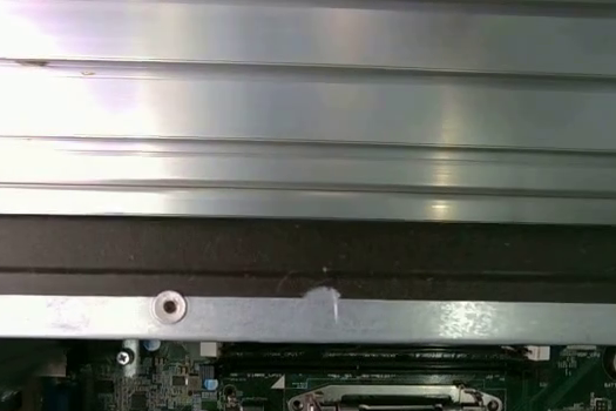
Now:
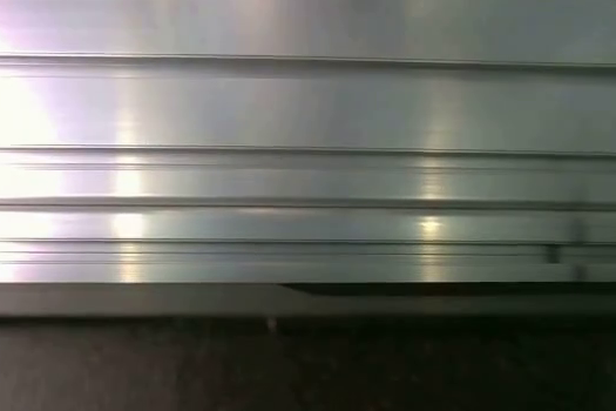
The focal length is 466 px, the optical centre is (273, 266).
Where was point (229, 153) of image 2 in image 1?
[358, 147]
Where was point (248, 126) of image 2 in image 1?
[375, 125]
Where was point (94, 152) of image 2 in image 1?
[247, 144]
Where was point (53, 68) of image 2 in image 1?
[216, 74]
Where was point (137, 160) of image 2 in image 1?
[282, 151]
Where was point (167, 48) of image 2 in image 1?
[311, 59]
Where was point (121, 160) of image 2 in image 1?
[268, 151]
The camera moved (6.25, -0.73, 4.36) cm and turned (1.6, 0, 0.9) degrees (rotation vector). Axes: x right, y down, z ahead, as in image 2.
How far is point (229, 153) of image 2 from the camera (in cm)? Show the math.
In image 1: (358, 147)
Lens distortion: small
Without the rotation = (358, 147) rotated by (-1.6, 0, -0.9) degrees = (356, 159)
Parallax in x = 356 - 229 = 127 px
Pixels from centre = 356 - 273 = 83 px
Depth = (focal length × move right - pixels from centre × move ahead) / parallax = (466 × 6.25 - 83 × 4.36) / 127 = (2912.5 - 361.88) / 127 = 2550.62 / 127 = 20.1 cm
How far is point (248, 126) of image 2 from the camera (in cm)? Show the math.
In image 1: (375, 125)
Lens distortion: small
Without the rotation = (375, 125) rotated by (-1.6, 0, -0.9) degrees = (372, 138)
Parallax in x = 372 - 248 = 124 px
Pixels from centre = 372 - 273 = 99 px
Depth = (focal length × move right - pixels from centre × move ahead) / parallax = (466 × 6.25 - 99 × 4.36) / 124 = (2912.5 - 431.64) / 124 = 2480.86 / 124 = 20.0 cm
